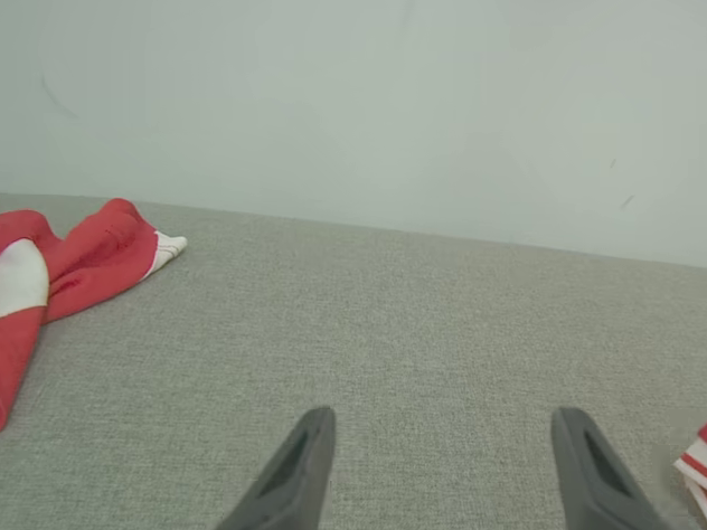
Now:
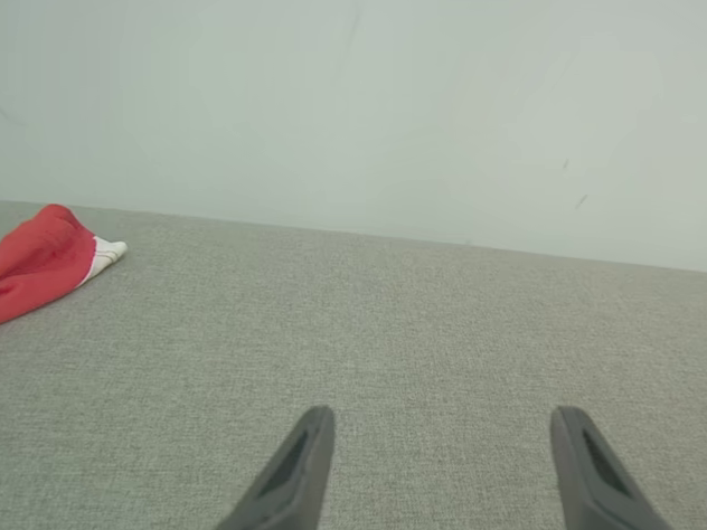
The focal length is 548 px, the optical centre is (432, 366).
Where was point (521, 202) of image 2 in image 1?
[568, 201]
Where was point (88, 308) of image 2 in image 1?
[151, 301]
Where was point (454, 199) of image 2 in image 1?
[500, 197]
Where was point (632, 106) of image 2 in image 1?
[685, 104]
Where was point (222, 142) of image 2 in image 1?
[271, 139]
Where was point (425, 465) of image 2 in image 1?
[487, 467]
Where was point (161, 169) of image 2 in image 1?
[211, 165]
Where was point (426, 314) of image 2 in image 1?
[481, 313]
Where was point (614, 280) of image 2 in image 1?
[667, 281]
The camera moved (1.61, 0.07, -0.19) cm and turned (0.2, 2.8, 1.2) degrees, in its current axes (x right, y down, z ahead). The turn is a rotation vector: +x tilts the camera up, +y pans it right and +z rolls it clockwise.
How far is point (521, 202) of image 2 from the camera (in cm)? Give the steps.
Match in image 1: (568, 201)
Lens distortion: small
Without the rotation = (568, 201) rotated by (-0.2, -2.8, -1.2) degrees = (536, 202)
Shift in x = 536 - 521 = 15 px
Pixels from centre = 536 - 432 = 104 px
Depth = (focal length × move right - pixels from centre × move ahead) / shift = (548 × 1.61 - 104 × (-0.19)) / 15 = (882.28 - (-19.76)) / 15 = 902.04 / 15 = 60.1 cm
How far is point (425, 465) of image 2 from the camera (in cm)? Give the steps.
Match in image 1: (487, 467)
Lens distortion: small
Without the rotation = (487, 467) rotated by (-0.2, -2.8, -1.2) degrees = (462, 468)
Shift in x = 462 - 425 = 37 px
Pixels from centre = 462 - 432 = 30 px
Depth = (focal length × move right - pixels from centre × move ahead) / shift = (548 × 1.61 - 30 × (-0.19)) / 37 = (882.28 - (-5.7)) / 37 = 887.98 / 37 = 24.0 cm
